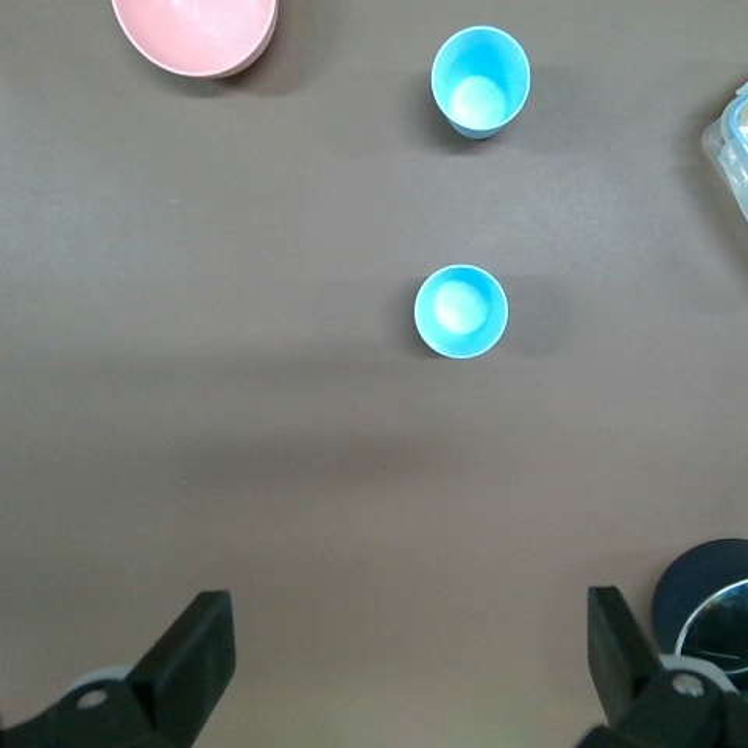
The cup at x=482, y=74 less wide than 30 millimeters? nope
